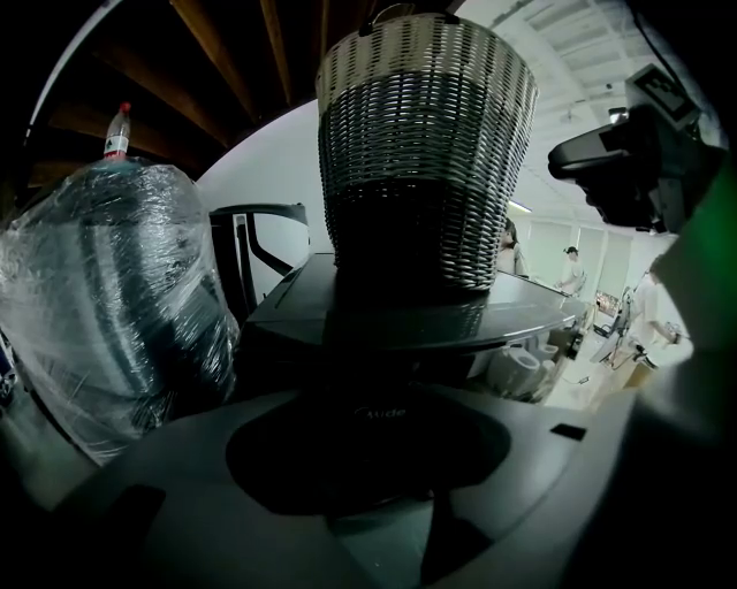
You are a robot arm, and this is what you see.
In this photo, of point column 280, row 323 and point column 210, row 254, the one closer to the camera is point column 280, row 323.
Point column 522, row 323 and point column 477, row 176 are 0.185 m apart.
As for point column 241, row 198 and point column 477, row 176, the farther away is point column 241, row 198.
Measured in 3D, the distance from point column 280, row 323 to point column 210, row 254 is 0.514 m.
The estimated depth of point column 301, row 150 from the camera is 1.091 m.
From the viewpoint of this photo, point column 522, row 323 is 0.149 m away.
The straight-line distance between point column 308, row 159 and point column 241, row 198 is 0.621 m.
